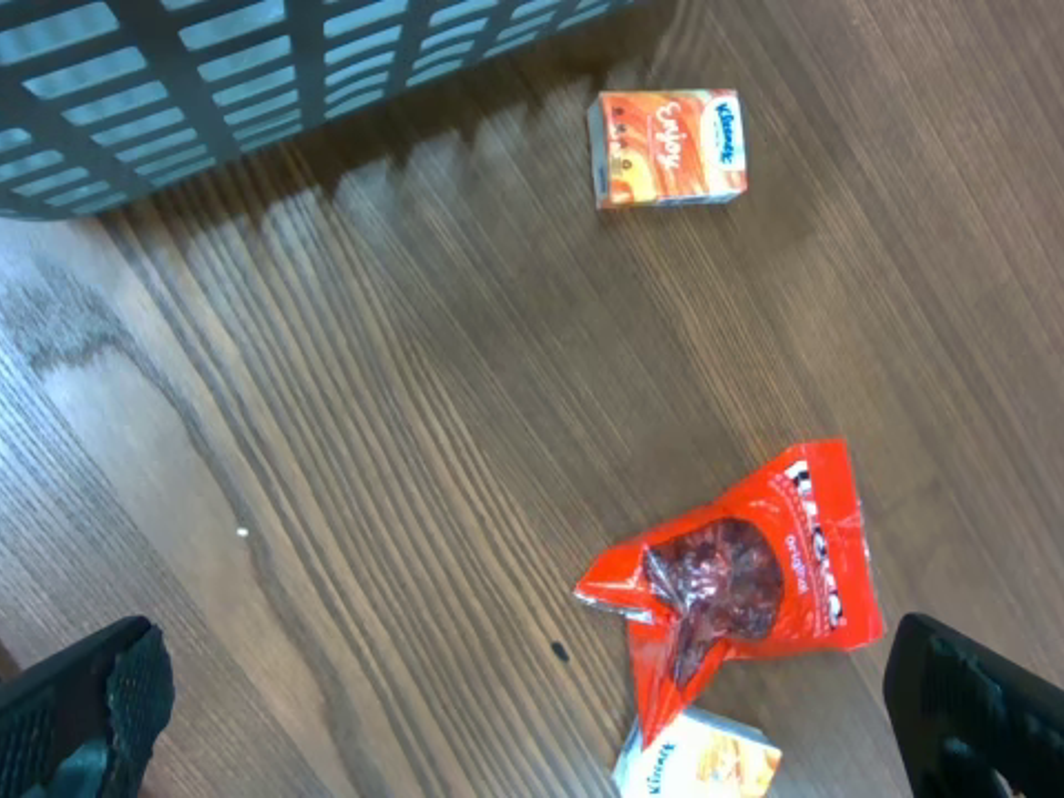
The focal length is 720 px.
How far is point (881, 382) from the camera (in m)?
0.408
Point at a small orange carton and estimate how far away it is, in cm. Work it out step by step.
Location: (668, 134)
Edges: (594, 150), (744, 143)
Size in pixels = √((744 − 594)² + (150 − 143)²) = 150 px
Real size ≈ 7.7 cm
Depth = focal length × real size ÷ size in pixels = 720 × 7.7 ÷ 150 = 37.0 cm
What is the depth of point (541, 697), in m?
0.367
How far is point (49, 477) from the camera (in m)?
0.318
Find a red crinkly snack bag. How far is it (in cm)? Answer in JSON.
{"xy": [741, 584], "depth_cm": 34.3}
